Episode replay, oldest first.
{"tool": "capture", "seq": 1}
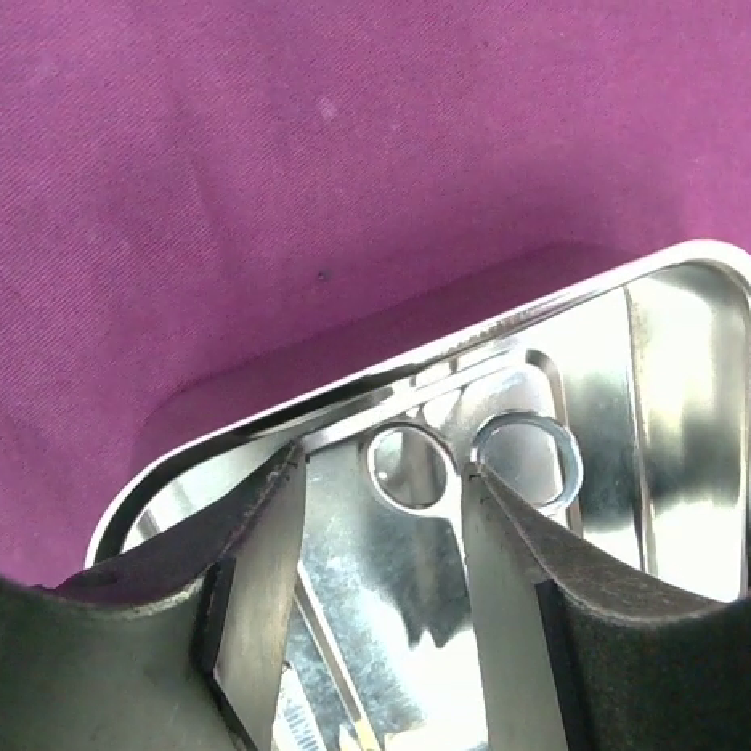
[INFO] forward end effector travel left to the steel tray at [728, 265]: 2.6 cm
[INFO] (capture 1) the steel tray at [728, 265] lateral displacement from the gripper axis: 7.4 cm right
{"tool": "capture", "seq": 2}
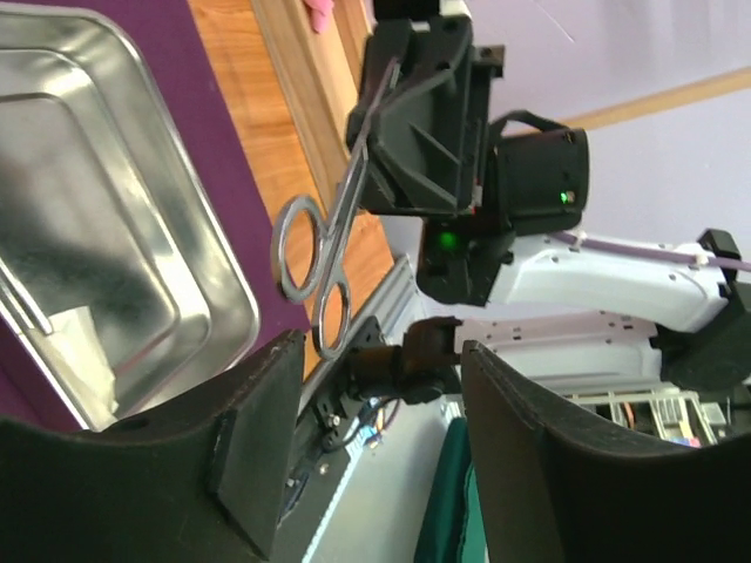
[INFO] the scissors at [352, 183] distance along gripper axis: 5.4 cm
